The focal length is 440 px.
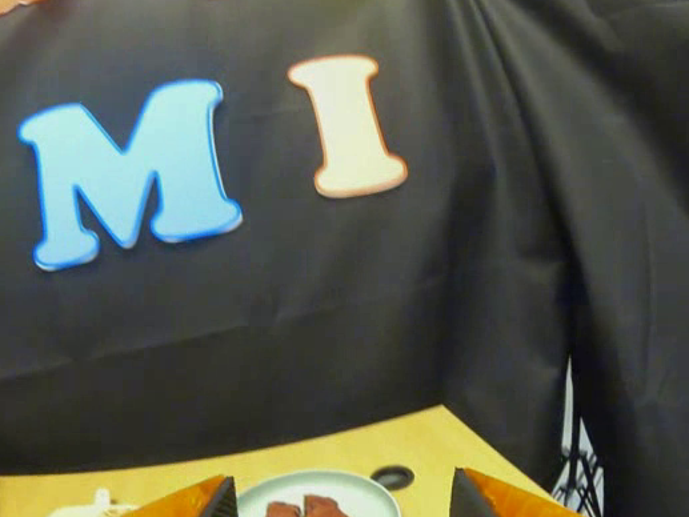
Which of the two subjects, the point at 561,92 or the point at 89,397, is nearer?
the point at 89,397

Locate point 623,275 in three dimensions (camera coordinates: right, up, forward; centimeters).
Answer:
(47.6, -1.9, 62.3)

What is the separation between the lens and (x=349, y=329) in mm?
705

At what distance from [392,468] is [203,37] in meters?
0.846

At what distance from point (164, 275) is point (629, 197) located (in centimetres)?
79.4

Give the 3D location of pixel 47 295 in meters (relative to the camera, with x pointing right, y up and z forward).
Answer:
(-0.474, -0.052, 0.563)

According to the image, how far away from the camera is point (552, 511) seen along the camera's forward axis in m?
0.092

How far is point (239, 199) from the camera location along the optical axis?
0.677 meters

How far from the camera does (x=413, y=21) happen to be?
77.9 cm

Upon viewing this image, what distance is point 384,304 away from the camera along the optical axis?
2.350 ft

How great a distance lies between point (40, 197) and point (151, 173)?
0.195 m

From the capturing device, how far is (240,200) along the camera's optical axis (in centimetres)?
67.7

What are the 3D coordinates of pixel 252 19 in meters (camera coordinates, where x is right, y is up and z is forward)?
(-0.172, 0.531, 0.694)

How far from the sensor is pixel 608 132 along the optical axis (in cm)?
65.0

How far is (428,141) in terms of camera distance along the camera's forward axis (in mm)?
759

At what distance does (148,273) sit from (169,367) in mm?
173

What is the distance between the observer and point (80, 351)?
58.0 centimetres

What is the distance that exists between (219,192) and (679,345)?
0.814 meters

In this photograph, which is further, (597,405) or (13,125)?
(597,405)

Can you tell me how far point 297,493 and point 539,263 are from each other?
596 millimetres

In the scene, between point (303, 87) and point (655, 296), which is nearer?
point (655, 296)
